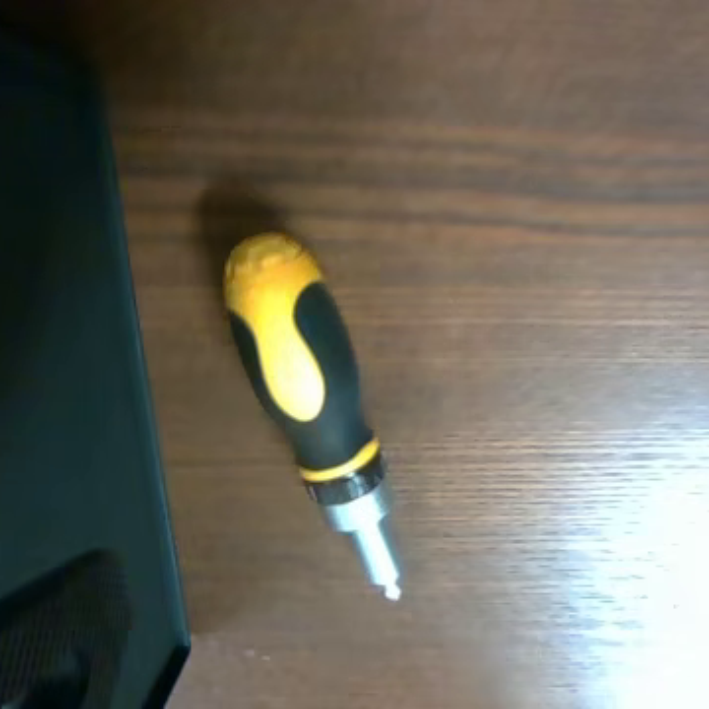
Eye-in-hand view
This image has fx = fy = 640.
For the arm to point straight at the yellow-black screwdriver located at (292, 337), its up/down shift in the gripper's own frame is 7 mm up.
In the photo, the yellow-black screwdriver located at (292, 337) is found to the left of the gripper.
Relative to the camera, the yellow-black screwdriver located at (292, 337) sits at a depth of 162 mm.
